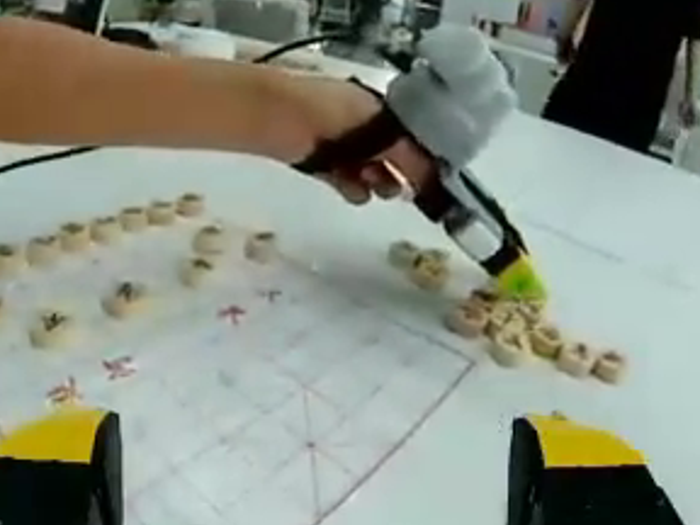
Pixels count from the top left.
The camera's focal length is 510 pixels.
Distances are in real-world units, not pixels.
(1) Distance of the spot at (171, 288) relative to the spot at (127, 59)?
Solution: I get 16.0 centimeters.
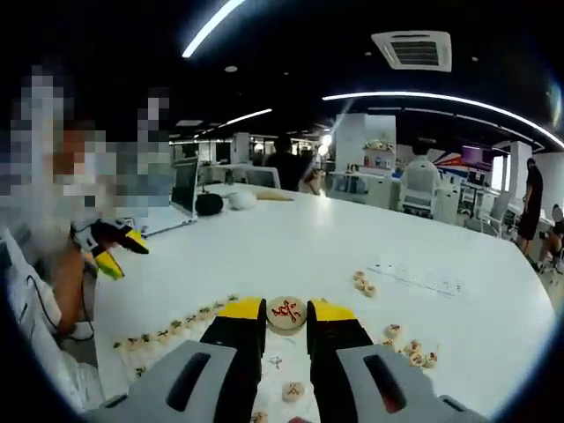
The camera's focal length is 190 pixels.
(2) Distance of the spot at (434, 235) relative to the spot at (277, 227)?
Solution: I get 62.3 centimeters.
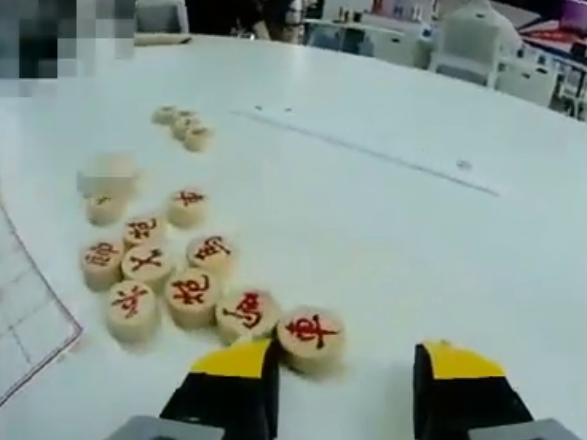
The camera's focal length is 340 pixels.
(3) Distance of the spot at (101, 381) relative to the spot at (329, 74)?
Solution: I get 58.3 centimeters.
